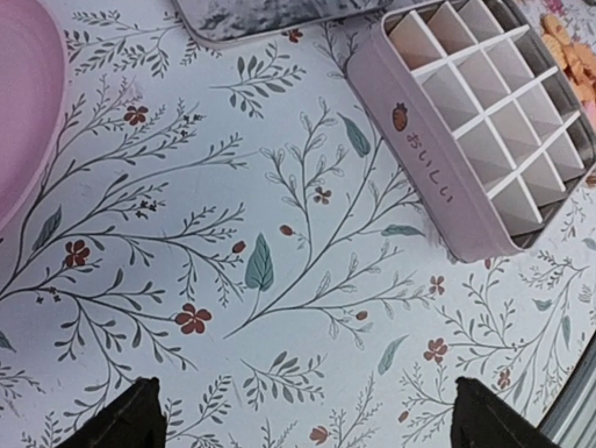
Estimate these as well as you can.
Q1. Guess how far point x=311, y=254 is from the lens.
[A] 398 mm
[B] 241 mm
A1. [B] 241 mm

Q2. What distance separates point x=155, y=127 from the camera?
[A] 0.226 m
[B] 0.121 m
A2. [A] 0.226 m

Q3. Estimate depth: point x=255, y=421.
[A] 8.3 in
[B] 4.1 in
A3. [A] 8.3 in

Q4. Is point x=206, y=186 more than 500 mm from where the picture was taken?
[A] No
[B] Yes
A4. [A] No

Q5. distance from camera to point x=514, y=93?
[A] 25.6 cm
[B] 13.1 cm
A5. [A] 25.6 cm

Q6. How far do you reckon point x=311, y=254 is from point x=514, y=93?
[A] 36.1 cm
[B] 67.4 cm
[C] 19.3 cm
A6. [C] 19.3 cm

